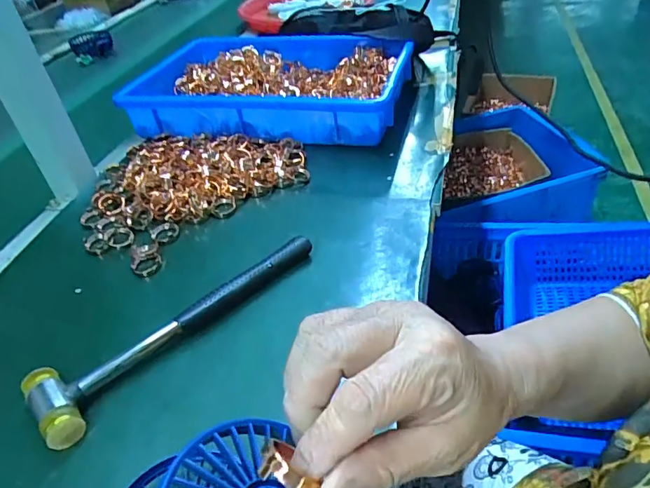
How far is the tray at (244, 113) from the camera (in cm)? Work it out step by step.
Edges: (118, 92), (402, 90)
Actual size ≈ 39.2 cm
Size in pixels = √((402 - 118)² + (92 - 90)²) = 284 px
Focal length ≈ 480 px
Depth = focal length · actual size / size in pixels = 480 · 39.2 / 284 = 66.3 cm
